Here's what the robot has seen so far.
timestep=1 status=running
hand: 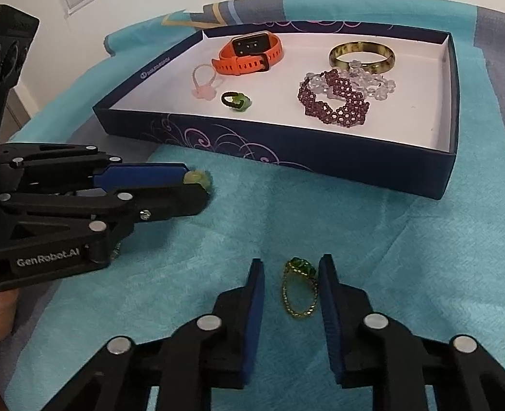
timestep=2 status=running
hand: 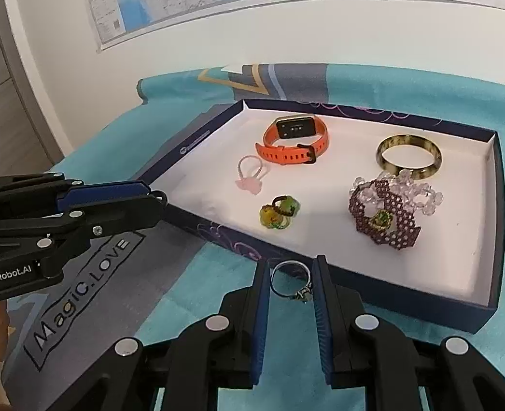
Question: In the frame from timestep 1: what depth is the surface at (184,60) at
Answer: 32.0 centimetres

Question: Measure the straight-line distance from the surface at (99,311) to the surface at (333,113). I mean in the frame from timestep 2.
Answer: 29.0 centimetres

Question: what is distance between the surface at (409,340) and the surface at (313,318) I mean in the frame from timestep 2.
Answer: 10.2 centimetres

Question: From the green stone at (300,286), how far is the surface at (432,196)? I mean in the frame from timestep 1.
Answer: 8.0 centimetres

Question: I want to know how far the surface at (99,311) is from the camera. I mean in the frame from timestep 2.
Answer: 20.4 centimetres

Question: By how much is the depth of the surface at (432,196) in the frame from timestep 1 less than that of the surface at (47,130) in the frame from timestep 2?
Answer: 102.1 centimetres

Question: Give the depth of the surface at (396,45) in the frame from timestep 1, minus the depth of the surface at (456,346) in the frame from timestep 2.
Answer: 17.0 centimetres

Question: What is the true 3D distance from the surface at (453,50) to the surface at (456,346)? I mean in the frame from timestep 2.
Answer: 34.4 centimetres

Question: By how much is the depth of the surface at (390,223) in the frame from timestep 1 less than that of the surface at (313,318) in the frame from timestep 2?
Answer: 3.4 centimetres

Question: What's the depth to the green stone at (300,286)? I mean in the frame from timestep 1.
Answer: 12.4 centimetres

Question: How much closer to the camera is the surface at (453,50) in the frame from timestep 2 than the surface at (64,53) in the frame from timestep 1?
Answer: 43.7 centimetres

